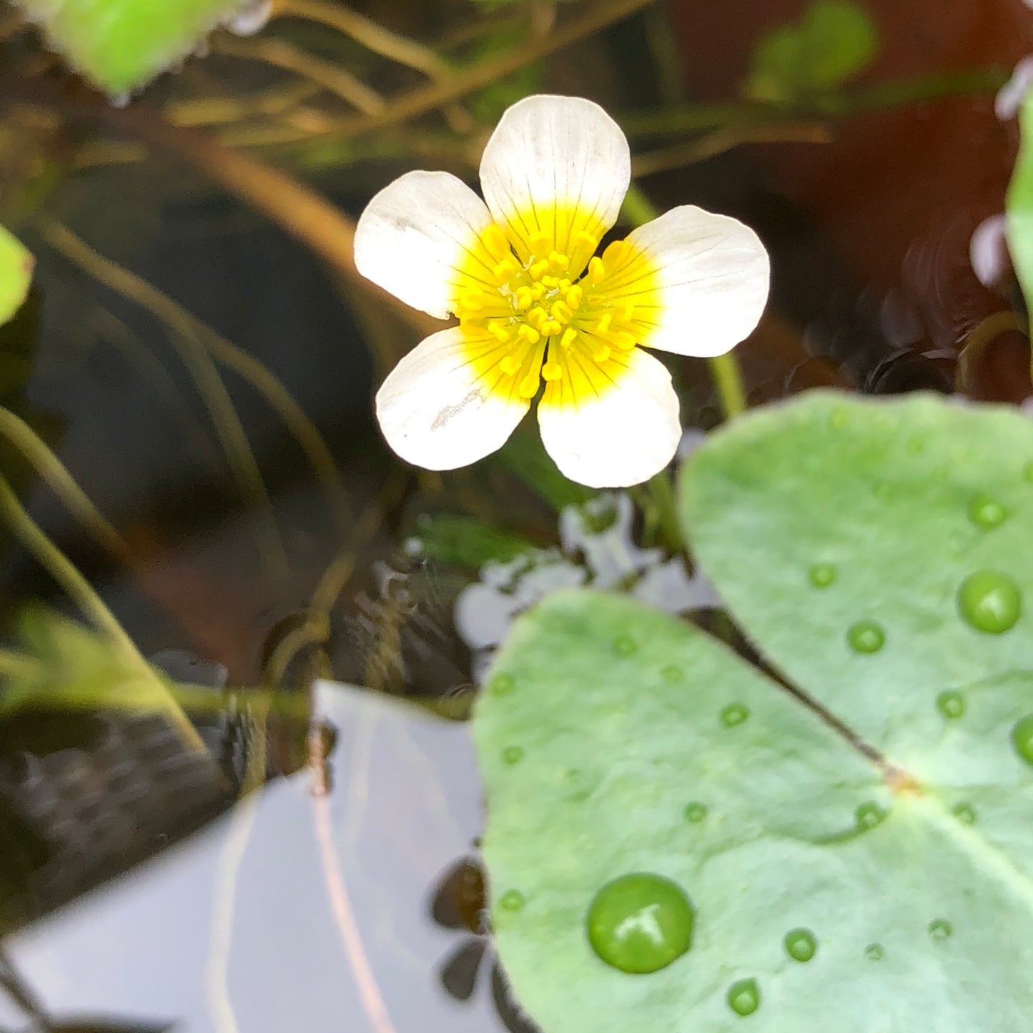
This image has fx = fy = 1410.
Not the length, the width: how wide is the white flower at pixel (550, 301)? Measure in cm.
Answer:
1.7 centimeters
How far does the camera sit from the small water bead at pixel (640, 923)?
a) 10.0 centimeters
b) 3.9 centimeters
c) 16.1 centimeters
d) 6.2 centimeters
Answer:
d
